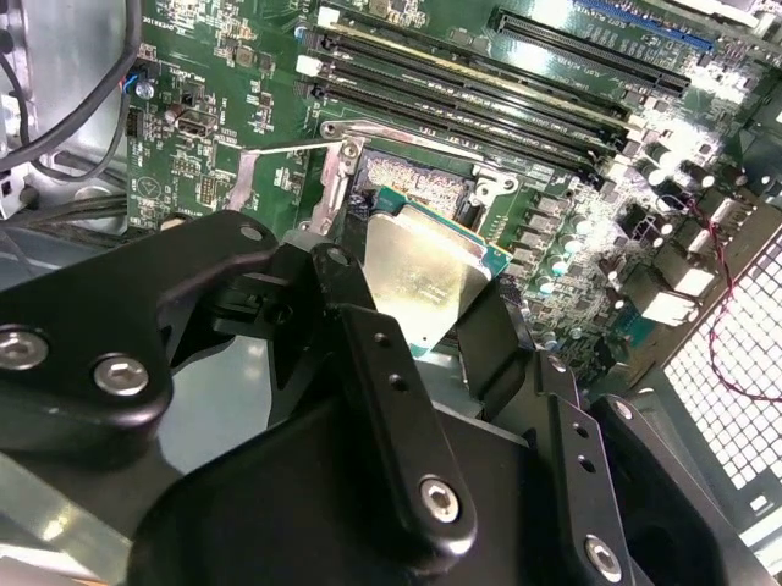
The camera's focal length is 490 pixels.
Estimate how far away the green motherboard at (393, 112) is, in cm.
23.0
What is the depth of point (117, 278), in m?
0.078
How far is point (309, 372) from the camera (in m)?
0.096
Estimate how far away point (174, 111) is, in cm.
22.1
